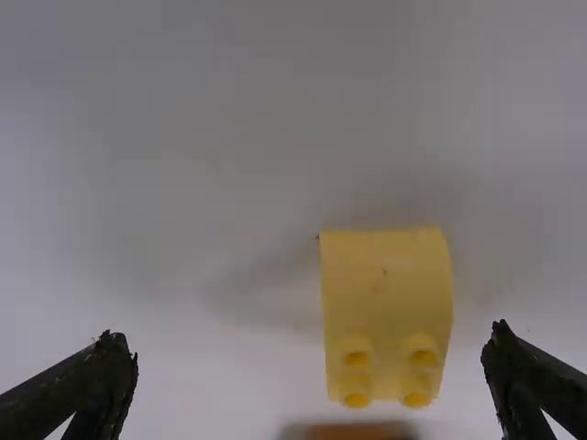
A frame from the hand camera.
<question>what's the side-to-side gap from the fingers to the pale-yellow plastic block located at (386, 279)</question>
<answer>right by 19 mm</answer>
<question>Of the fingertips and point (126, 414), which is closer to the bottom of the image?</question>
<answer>point (126, 414)</answer>
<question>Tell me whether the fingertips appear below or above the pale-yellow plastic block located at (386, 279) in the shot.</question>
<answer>below</answer>
